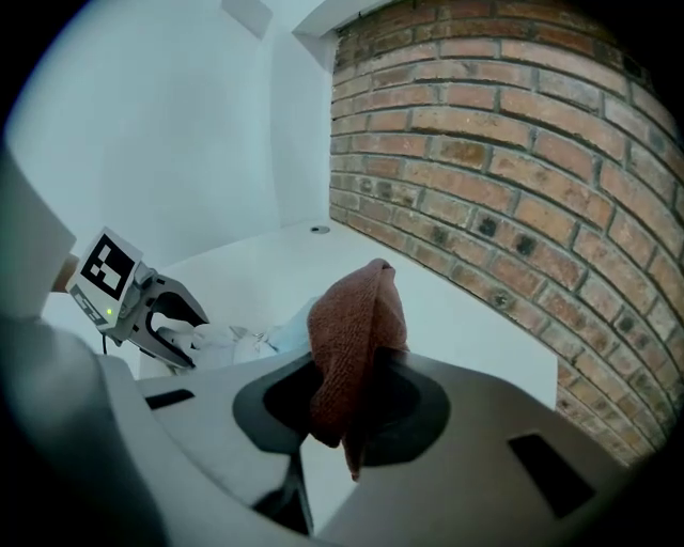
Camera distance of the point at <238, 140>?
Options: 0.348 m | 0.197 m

0.348 m

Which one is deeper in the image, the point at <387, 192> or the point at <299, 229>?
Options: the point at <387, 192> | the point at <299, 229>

the point at <299, 229>

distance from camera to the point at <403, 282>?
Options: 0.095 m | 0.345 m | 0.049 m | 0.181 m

0.345 m

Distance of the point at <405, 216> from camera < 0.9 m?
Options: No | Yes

Yes

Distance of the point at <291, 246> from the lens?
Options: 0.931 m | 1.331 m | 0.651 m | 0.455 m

0.455 m

